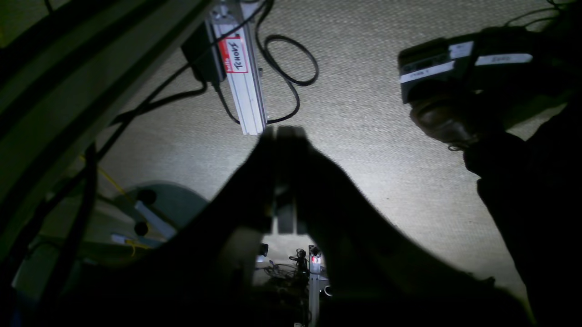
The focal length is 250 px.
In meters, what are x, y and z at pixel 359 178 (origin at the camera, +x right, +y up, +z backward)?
(0.251, -0.055, -0.925)

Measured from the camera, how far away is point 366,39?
1.847ft

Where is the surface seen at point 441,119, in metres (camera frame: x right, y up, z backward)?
(0.329, 0.097, -0.546)

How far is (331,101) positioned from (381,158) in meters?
0.285

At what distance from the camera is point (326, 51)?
59.3 cm

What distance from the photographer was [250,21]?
53.9cm

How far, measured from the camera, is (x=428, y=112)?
56.1 cm

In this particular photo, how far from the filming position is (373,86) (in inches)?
25.36

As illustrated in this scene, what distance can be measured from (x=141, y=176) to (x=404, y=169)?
3.531 ft

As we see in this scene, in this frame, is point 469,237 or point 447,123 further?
point 469,237

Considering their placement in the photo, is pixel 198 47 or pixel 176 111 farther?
pixel 176 111

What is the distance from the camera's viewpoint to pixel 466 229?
1094 millimetres

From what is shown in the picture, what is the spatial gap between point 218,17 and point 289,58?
185 millimetres

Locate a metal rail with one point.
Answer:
(243,77)

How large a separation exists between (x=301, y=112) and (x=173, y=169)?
2.020ft

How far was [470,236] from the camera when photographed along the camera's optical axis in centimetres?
113.7

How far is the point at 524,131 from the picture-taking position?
66.4 centimetres

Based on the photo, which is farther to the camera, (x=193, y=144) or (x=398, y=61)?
(x=193, y=144)
